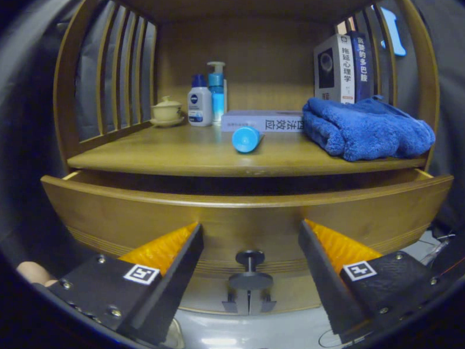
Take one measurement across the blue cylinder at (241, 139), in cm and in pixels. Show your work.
Actual size ≈ 3.4 cm
Opposite edges: (231, 139), (260, 139)
Size in pixels = 260 - 231 = 29 px
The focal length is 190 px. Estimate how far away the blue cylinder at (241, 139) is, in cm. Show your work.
Depth = focal length * actual size / size in pixels = 190 * 3.4 / 29 = 22.3 cm
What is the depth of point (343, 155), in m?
0.21
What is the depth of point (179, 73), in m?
0.47
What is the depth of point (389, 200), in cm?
14.3
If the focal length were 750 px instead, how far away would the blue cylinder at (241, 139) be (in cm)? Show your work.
Depth = focal length * actual size / size in pixels = 750 * 3.4 / 29 = 87.9 cm
